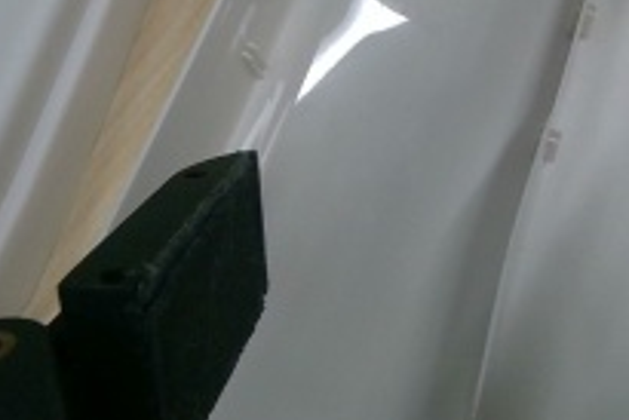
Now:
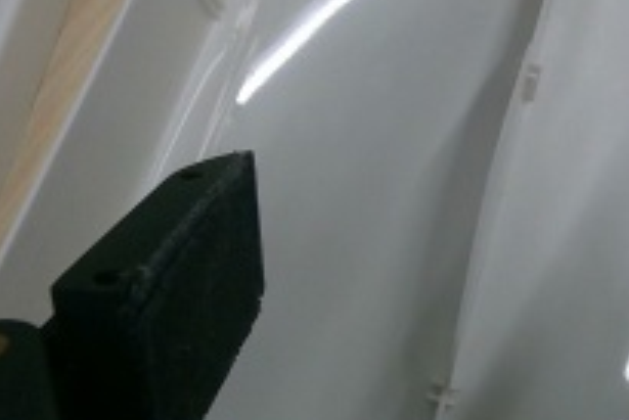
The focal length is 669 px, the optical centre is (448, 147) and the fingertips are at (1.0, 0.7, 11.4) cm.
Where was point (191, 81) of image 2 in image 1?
[236, 136]
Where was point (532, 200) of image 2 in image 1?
[554, 255]
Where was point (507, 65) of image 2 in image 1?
[531, 126]
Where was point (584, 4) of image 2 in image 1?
[605, 67]
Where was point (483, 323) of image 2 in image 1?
[505, 367]
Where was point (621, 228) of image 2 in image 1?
out of view
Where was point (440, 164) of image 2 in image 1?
[466, 217]
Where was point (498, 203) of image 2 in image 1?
[521, 254]
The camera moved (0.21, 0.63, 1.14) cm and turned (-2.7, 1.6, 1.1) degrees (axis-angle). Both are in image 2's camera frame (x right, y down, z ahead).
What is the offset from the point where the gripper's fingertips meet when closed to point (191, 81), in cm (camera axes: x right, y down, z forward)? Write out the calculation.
In image 1: (236, 136)
Lens distortion: small
Without the rotation = (236, 136) rotated by (2.7, -1.6, -1.1) degrees = (214, 108)
Disparity in y = 108 − 81 = 27 px
Pixels from centre = 108 − 147 = -39 px
Depth = (focal length × move down − pixels from centre × move ahead) ÷ disparity = (669 × 0.63 − (-39) × 1.14) ÷ 27 = (421.47 − (-44.46)) ÷ 27 = 465.93 ÷ 27 = 17.3 cm
Right of the camera = (x − centre x) × depth ÷ focal length = (191 − 448) × 17.3 ÷ 669 = -6.6 cm
Down from the camera = (y − centre y) × depth ÷ focal length = (81 − 147) × 17.3 ÷ 669 = -1.7 cm
Offset = (right, down, depth) − fingertips = (-6.6, -1.7, 17.3) − (1.0, 0.7, 11.4) = (-7.6, -2.4, 5.9) cm
Between the fingers? no
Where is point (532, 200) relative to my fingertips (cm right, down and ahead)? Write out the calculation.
In image 1: (554, 255)
Lens distortion: small
Without the rotation = (554, 255) rotated by (2.7, -1.6, -1.1) degrees = (536, 221)
Disparity in y = 221 − 200 = 21 px
Pixels from centre = 221 − 147 = 74 px
Depth = (focal length × move down − pixels from centre × move ahead) ÷ disparity = (669 × 0.63 − 74 × 1.14) ÷ 21 = (421.47 − 84.36) ÷ 21 = 337.11 ÷ 21 = 16.1 cm
Right of the camera = (x − centre x) × depth ÷ focal length = (532 − 448) × 16.1 ÷ 669 = 2.0 cm
Down from the camera = (y − centre y) × depth ÷ focal length = (200 − 147) × 16.1 ÷ 669 = 1.3 cm
Offset = (right, down, depth) − fingertips = (2.0, 1.3, 16.1) − (1.0, 0.7, 11.4) = (1.0, 0.6, 4.7) cm
Between the fingers? no
